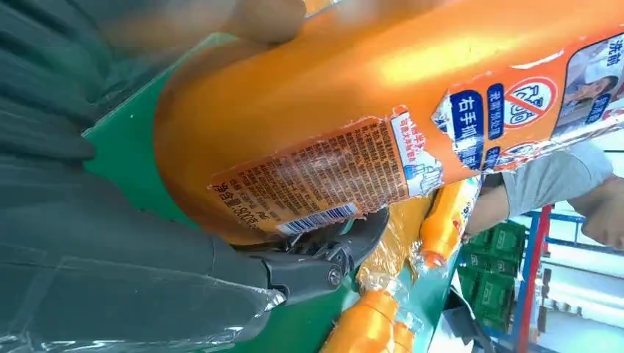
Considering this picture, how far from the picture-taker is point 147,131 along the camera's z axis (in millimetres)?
210

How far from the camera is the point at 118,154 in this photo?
198 mm

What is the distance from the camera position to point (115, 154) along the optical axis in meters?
0.197

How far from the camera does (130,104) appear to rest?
0.659 feet

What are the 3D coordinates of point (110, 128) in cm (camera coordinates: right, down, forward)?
(-12.4, -3.1, 19.3)

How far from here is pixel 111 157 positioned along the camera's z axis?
195 millimetres

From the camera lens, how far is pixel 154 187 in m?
0.217

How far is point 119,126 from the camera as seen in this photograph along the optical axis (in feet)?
0.647

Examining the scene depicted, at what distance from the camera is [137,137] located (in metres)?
0.206

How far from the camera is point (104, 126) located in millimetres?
190
